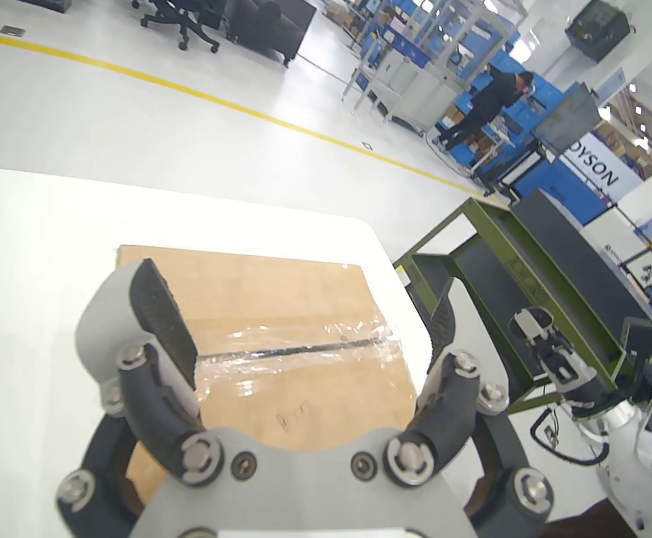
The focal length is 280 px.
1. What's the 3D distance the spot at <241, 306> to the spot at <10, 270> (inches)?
Roughly 10.7in in a straight line.
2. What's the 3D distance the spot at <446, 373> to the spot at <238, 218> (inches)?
Roughly 19.6in in a straight line.
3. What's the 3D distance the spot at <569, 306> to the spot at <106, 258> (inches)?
Roughly 53.7in in a straight line.
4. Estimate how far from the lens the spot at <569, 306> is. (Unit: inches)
I'd estimate 40.6in.
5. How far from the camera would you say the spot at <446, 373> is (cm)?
8.3cm, roughly.
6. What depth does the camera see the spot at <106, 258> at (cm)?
I'd say 34.4cm.
